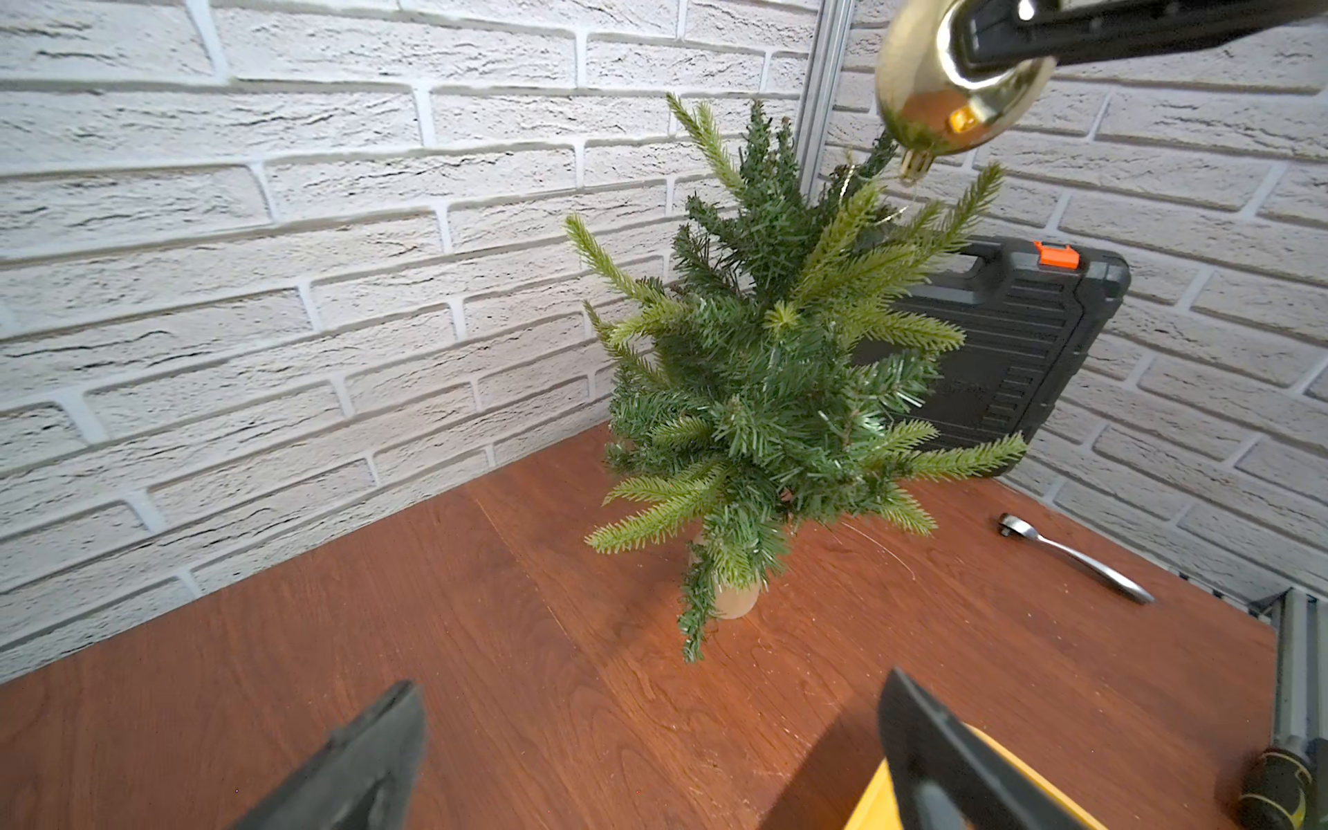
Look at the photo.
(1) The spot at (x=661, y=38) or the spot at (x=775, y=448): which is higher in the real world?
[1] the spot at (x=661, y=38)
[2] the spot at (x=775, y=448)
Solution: [1] the spot at (x=661, y=38)
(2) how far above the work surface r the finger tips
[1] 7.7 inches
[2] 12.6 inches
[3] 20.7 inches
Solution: [2] 12.6 inches
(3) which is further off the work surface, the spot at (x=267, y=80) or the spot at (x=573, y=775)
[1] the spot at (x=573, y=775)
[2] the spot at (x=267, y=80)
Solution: [2] the spot at (x=267, y=80)
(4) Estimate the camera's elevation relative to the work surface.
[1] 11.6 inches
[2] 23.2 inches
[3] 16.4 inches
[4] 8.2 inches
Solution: [3] 16.4 inches
